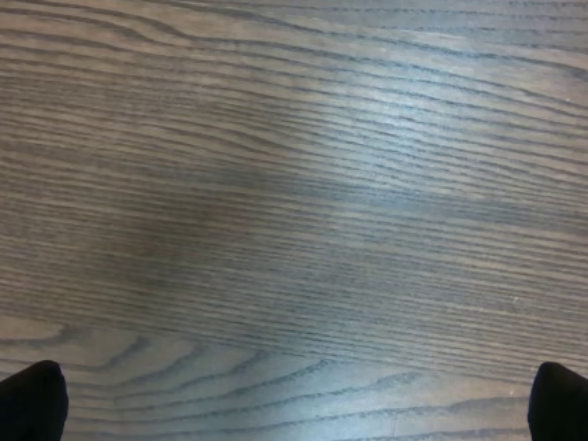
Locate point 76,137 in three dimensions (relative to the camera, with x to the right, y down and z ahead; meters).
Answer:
(-0.106, -0.040, 0.216)

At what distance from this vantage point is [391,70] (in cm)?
20.9

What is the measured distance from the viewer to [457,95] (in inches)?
8.27

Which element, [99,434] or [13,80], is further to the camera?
[99,434]

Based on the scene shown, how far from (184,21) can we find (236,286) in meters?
0.13

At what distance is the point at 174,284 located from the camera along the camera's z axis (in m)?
0.23

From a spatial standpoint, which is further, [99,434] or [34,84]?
[99,434]

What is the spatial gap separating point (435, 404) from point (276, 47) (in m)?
0.20

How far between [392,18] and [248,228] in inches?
4.69

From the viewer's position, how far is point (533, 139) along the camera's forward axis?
21.2 centimetres

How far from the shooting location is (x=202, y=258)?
8.81 inches

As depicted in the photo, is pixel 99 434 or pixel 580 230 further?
pixel 99 434

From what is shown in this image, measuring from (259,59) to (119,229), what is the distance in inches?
4.25

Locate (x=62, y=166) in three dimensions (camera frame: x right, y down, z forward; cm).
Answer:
(-11.4, -2.7, 21.9)

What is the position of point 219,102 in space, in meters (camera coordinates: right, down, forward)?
(-0.035, -0.056, 0.213)

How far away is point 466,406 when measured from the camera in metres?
0.23

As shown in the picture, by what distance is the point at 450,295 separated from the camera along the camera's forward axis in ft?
0.73

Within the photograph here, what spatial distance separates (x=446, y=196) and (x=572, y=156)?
6.2cm

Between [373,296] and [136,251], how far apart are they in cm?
12.2

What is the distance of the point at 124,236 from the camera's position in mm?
223

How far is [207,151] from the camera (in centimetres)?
21.6
